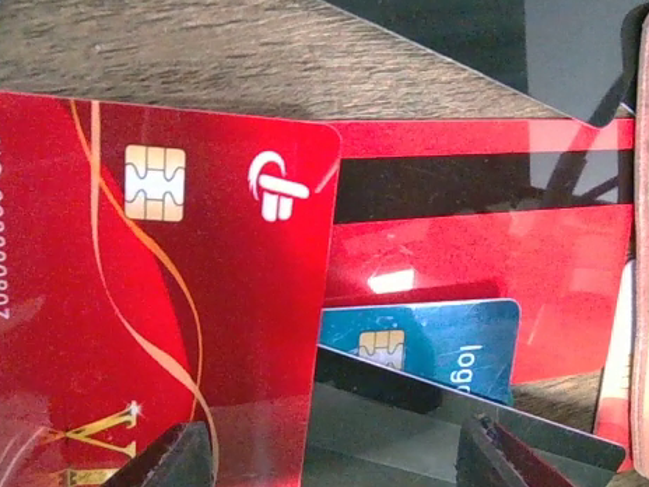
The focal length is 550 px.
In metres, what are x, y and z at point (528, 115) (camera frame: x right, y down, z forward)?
(0.036, -0.022, 0.096)

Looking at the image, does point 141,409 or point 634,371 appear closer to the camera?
point 141,409

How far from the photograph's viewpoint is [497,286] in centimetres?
10.4

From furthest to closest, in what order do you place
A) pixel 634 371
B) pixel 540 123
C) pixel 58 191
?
1. pixel 634 371
2. pixel 540 123
3. pixel 58 191

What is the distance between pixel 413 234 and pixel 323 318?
0.071 feet

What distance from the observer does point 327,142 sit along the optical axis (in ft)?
0.254

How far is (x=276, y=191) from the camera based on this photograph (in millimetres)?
78

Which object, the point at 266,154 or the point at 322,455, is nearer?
the point at 266,154

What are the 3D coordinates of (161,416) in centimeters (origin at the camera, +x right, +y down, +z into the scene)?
(-2.6, 2.7, 8.5)

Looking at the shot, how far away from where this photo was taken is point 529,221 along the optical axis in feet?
0.335

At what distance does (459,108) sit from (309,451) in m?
0.065

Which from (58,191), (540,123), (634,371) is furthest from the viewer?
(634,371)

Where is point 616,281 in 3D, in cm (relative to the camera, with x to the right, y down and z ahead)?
(6.0, 0.8, 11.1)

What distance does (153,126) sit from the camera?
0.073 meters

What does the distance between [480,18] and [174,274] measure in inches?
2.47

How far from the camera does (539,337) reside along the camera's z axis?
0.111 meters

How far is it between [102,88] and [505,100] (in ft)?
0.211

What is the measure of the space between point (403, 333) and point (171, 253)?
0.046 m

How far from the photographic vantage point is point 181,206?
7.6 cm

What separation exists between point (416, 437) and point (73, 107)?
0.081 m

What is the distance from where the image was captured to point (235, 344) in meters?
0.085

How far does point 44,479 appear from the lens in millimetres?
86

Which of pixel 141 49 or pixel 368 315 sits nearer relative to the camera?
pixel 141 49
